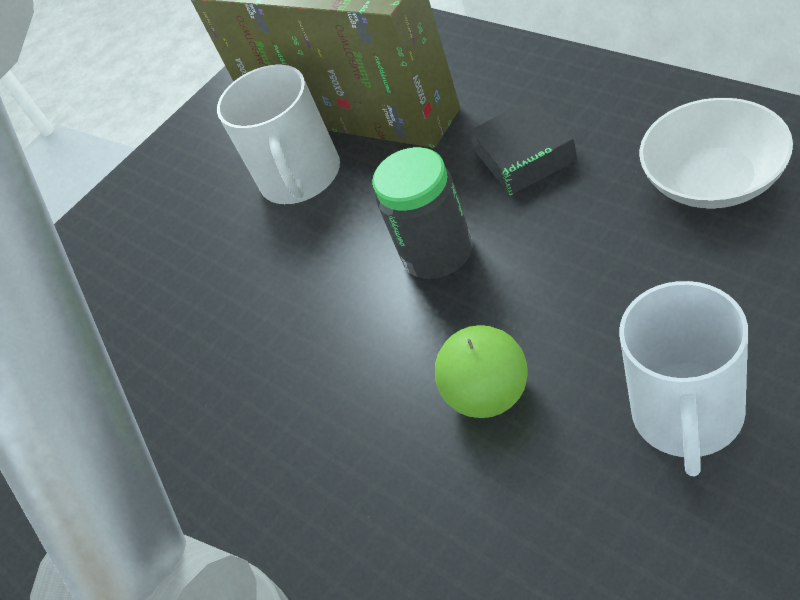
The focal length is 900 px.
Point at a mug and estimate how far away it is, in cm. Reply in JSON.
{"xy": [686, 348], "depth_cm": 67.4}
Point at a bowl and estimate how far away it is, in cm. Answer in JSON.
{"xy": [716, 152], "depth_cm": 80.8}
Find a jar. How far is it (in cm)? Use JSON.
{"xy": [422, 212], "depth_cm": 74.4}
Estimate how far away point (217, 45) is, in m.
0.955
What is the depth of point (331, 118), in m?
0.964
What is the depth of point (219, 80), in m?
1.103
